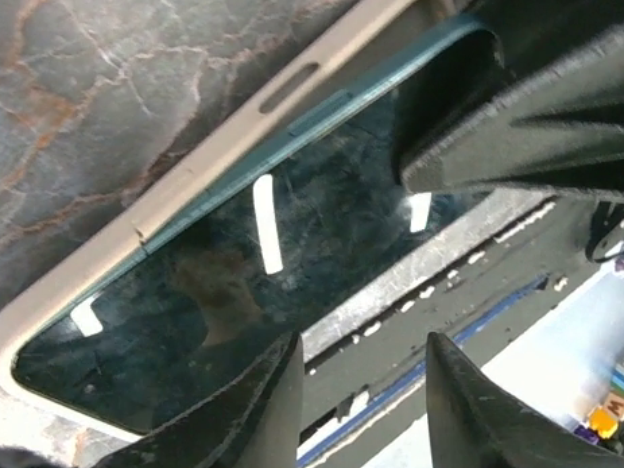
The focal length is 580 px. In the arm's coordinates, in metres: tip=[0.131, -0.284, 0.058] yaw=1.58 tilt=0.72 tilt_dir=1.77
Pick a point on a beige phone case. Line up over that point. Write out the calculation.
Beige phone case: at (407, 3)
Going straight down, the gripper lands at: (273, 265)
Offset right in the image ≈ 0.050 m
Offset up in the image ≈ 0.064 m
Image right, in the arm's axes = (cos(yaw), sin(yaw)) = (cos(1.58), sin(1.58)) = (-0.009, 1.000)
Image up, in the arm's axes = (-sin(yaw), cos(yaw)) = (-1.000, -0.009)
Move = offset right × image right + offset up × image up = 0.050 × (-0.009, 1.000) + 0.064 × (-1.000, -0.009) = (-0.064, 0.049) m
Goal = tip + move = (0.131, -0.284) + (-0.064, 0.049) = (0.067, -0.235) m
Length of the move = √((-0.064)² + 0.049²) = 0.081 m
Already lined up (within 0.02 m)? 0.081 ≥ 0.02, so no
